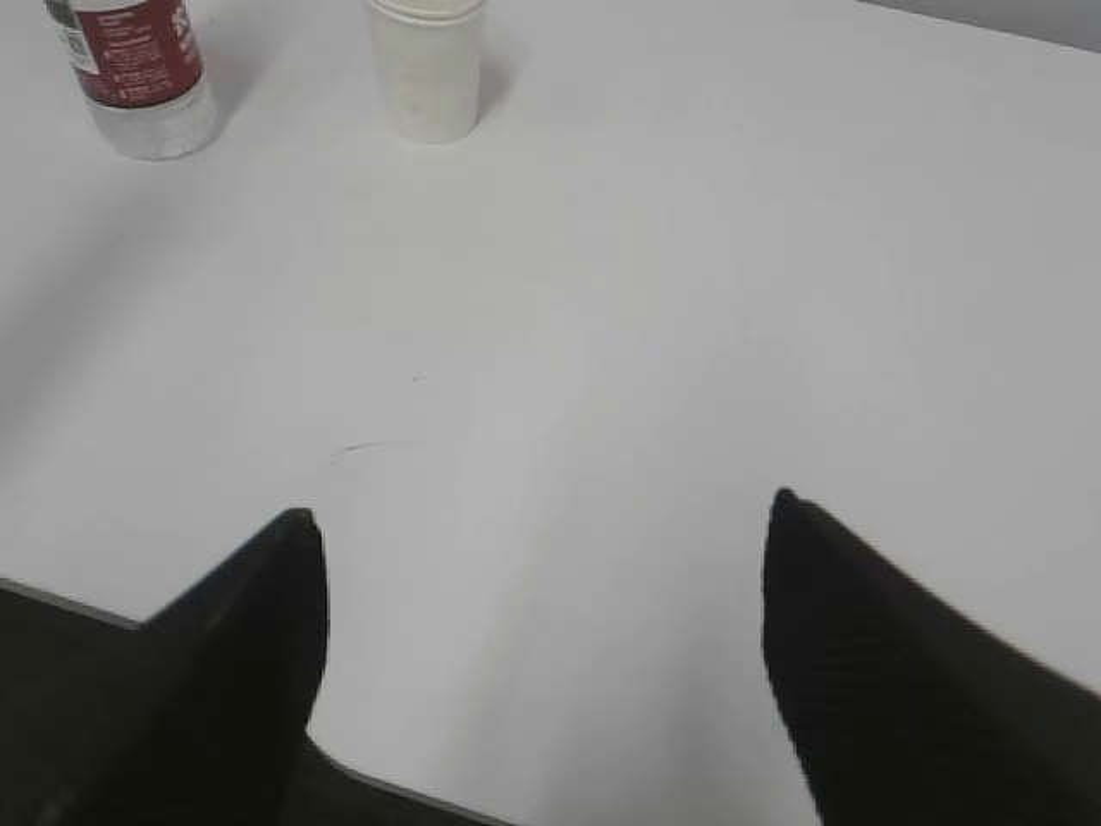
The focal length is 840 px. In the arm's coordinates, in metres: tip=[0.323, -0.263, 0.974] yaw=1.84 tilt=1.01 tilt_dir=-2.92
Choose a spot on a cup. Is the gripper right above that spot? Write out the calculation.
Cup: at (425, 42)
Spot straight below the gripper: (488, 792)
Gap right in the picture ≈ -0.044 m
Gap up in the picture ≈ 0.362 m
Picture right, in the arm's axes = (cos(yaw), sin(yaw)) = (cos(1.84), sin(1.84)) = (-0.266, 0.964)
Picture up, in the arm's axes = (-sin(yaw), cos(yaw)) = (-0.964, -0.266)
Move = gap right × picture right + gap up × picture up = -0.044 × (-0.266, 0.964) + 0.362 × (-0.964, -0.266) = (-0.337, -0.139) m
Goal = tip + move = (0.323, -0.263) + (-0.337, -0.139) = (-0.014, -0.402) m
Length of the move = √((-0.337)² + (-0.139)²) = 0.365 m
Lined up (within 0.02 m)? 0.365 ≥ 0.02, so no
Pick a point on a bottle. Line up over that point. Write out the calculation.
Bottle: at (135, 59)
Spot straight below the gripper: (488, 792)
Gap right in the picture ≈ -0.191 m
Gap up in the picture ≈ 0.339 m
Picture right, in the arm's axes = (cos(yaw), sin(yaw)) = (cos(1.84), sin(1.84)) = (-0.266, 0.964)
Picture up, in the arm's axes = (-sin(yaw), cos(yaw)) = (-0.964, -0.266)
Move = gap right × picture right + gap up × picture up = -0.191 × (-0.266, 0.964) + 0.339 × (-0.964, -0.266) = (-0.276, -0.274) m
Goal = tip + move = (0.323, -0.263) + (-0.276, -0.274) = (0.047, -0.537) m
Length of the move = √((-0.276)² + (-0.274)²) = 0.389 m
Already lined up (within 0.02 m)? 0.389 ≥ 0.02, so no
